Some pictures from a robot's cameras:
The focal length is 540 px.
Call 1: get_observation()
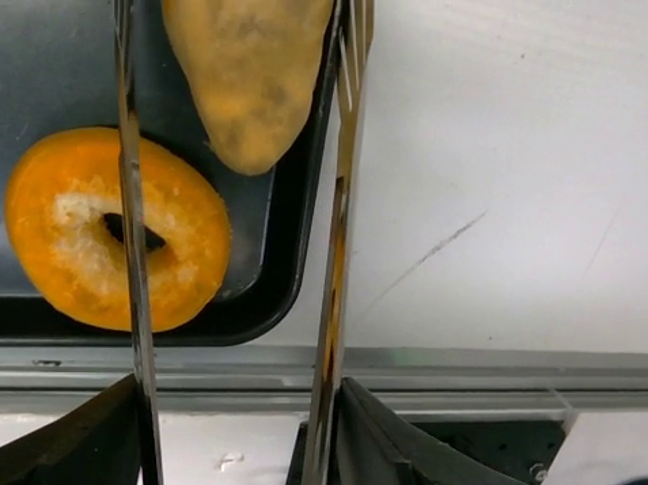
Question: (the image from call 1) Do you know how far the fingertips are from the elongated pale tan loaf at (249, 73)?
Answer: Close to 122 mm.

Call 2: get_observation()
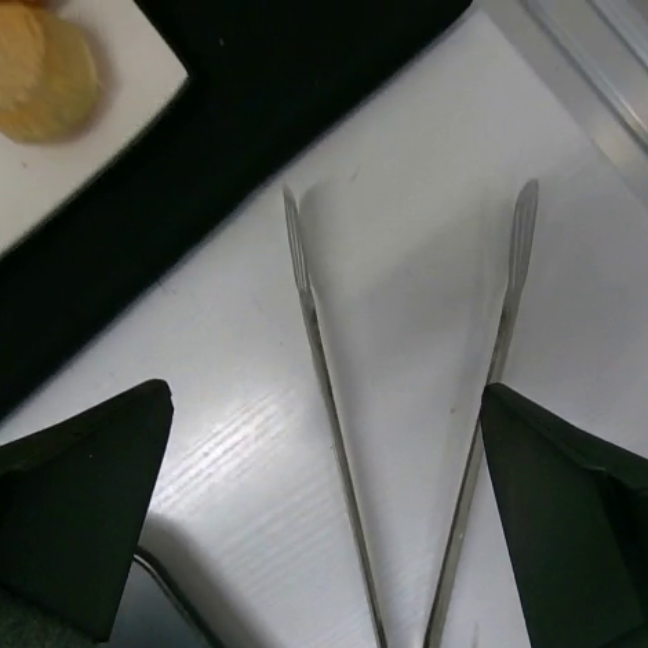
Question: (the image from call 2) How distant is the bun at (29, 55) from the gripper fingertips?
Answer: It's 231 mm.

